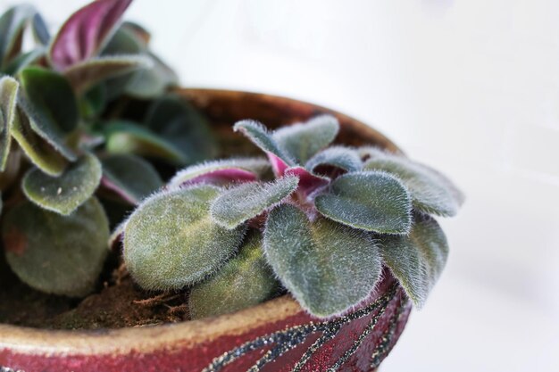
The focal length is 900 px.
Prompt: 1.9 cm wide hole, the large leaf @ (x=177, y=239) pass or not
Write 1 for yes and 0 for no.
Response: 0

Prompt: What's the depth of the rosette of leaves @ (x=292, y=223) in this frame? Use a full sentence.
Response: Along the camera's viewing axis, the rosette of leaves @ (x=292, y=223) is 30 cm out.

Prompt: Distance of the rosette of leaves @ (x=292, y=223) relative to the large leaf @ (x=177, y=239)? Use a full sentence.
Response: A string stretched from the large leaf @ (x=177, y=239) to the rosette of leaves @ (x=292, y=223) would measure 4 cm.

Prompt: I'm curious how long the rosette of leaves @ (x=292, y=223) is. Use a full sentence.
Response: Taking its longest dimension, the rosette of leaves @ (x=292, y=223) measures about 11 cm.

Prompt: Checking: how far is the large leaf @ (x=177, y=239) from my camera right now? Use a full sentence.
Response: The photo places the large leaf @ (x=177, y=239) at a depth of 30 cm.

